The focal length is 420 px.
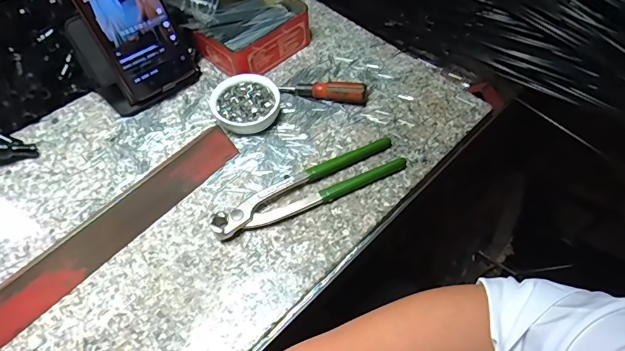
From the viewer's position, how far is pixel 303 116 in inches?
19.36

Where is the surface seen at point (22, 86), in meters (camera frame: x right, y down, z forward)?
(-0.306, -0.094, 0.493)

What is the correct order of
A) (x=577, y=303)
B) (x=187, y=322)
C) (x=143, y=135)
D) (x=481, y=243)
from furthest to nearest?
(x=481, y=243) > (x=143, y=135) > (x=187, y=322) > (x=577, y=303)

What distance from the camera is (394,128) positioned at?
475mm

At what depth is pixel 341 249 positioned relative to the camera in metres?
0.391

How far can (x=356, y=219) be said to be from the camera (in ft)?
1.346

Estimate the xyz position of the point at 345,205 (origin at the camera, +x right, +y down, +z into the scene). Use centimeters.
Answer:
(3.4, 3.0, 41.9)

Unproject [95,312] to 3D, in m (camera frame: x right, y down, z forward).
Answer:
(-0.179, 0.115, 0.372)

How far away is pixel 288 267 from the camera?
384 millimetres

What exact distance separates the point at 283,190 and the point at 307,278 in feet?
0.308

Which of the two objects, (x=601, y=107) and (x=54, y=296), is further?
(x=601, y=107)

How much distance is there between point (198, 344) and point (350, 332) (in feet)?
0.431

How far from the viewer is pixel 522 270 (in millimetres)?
1151

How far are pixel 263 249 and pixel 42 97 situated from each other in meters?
0.307

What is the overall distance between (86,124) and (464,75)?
0.460 metres

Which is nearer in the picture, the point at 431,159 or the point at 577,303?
the point at 577,303

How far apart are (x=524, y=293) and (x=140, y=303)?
314mm

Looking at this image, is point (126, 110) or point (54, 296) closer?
point (54, 296)

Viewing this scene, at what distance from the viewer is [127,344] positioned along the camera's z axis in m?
0.355

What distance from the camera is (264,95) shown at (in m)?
0.487

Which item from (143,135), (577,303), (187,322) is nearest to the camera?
(577,303)

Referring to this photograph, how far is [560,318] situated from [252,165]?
313 mm

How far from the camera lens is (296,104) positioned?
0.502m
